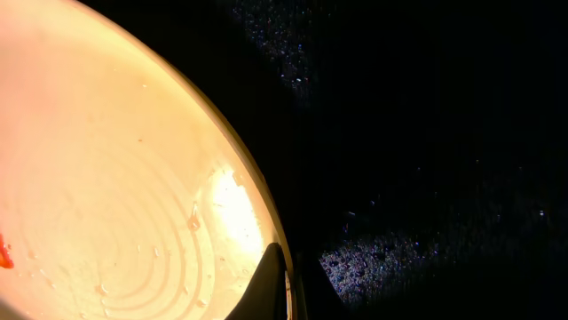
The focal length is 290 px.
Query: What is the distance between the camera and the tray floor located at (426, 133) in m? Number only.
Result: 0.076
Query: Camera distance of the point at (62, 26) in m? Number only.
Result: 0.089
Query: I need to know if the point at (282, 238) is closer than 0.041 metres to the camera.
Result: no
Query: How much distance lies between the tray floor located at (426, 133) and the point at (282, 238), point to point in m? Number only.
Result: 0.050
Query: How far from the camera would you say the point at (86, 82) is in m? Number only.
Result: 0.093
